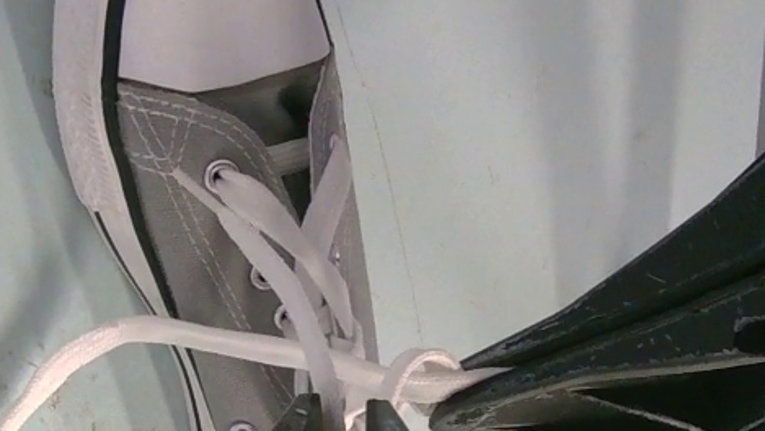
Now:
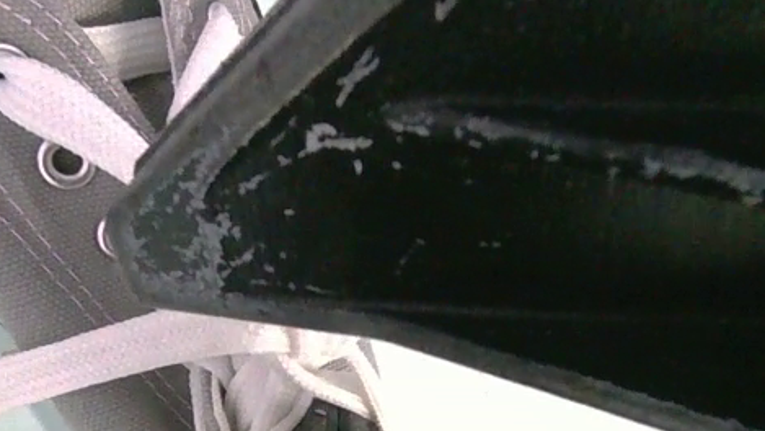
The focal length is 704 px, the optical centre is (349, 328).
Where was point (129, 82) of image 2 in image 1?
[283, 177]
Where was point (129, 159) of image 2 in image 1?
[291, 243]
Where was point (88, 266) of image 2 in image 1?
[239, 293]
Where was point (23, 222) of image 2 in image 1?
[211, 263]
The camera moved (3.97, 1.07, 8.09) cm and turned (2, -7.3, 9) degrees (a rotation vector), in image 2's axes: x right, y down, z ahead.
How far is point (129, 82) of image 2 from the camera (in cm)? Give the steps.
Same point in image 1: (283, 177)
Lens distortion: small
Corrected for the turn = (283, 177) rotated by (-2, 7.3, -9) degrees = (352, 208)
Disparity in x = 352 − 129 = 223 px
Pixels from centre = 352 − 349 = 3 px
Depth = (focal length × move right − pixels from centre × move ahead) ÷ disparity = (704 × 3.97 − 3 × 8.09) ÷ 223 = (2794.88 − 24.27) ÷ 223 = 2770.61 ÷ 223 = 12.4 cm
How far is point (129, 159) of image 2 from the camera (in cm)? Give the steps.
Same point in image 1: (291, 243)
Lens distortion: small
Corrected for the turn = (291, 243) rotated by (-2, 7.3, -9) degrees = (370, 271)
Disparity in x = 370 − 129 = 241 px
Pixels from centre = 370 − 349 = 21 px
Depth = (focal length × move right − pixels from centre × move ahead) ÷ disparity = (704 × 3.97 − 21 × 8.09) ÷ 241 = (2794.88 − 169.89) ÷ 241 = 2624.99 ÷ 241 = 10.9 cm
